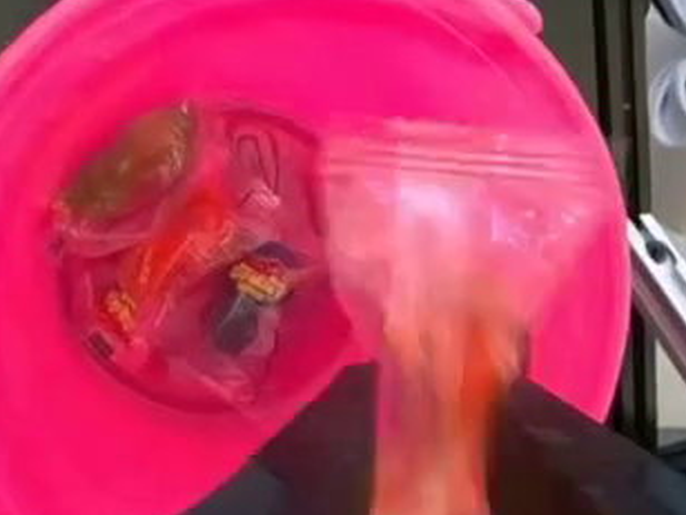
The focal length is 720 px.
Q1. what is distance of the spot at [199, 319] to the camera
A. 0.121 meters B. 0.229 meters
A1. B

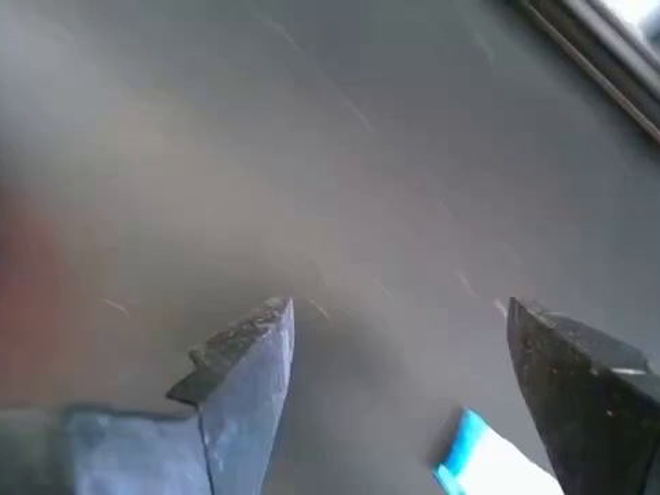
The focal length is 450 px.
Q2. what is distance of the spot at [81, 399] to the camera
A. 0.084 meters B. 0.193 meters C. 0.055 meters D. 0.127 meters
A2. B

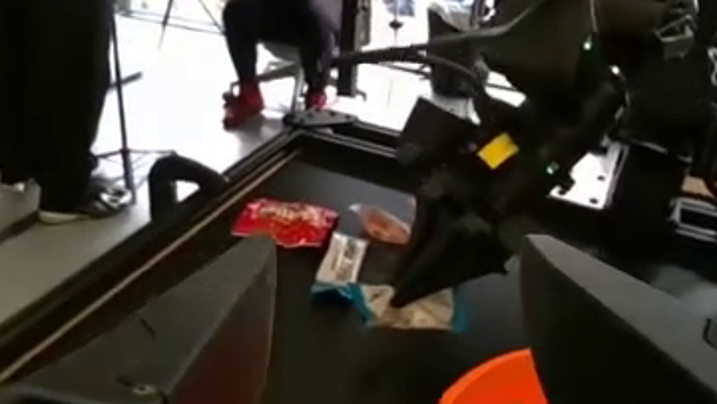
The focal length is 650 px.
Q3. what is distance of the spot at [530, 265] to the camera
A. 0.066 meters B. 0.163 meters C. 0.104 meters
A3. C

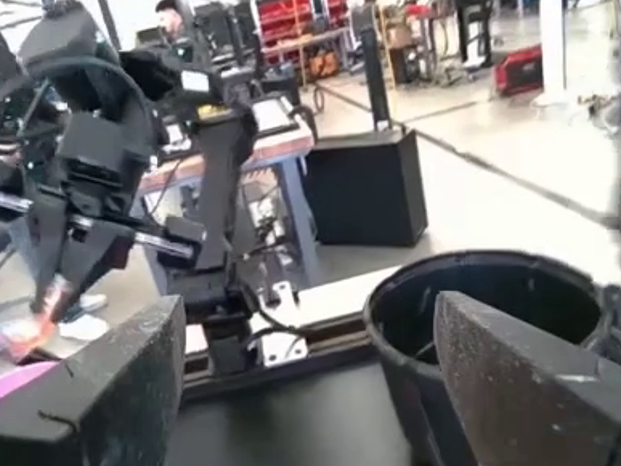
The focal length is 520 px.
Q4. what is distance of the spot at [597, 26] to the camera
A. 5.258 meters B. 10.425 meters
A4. A

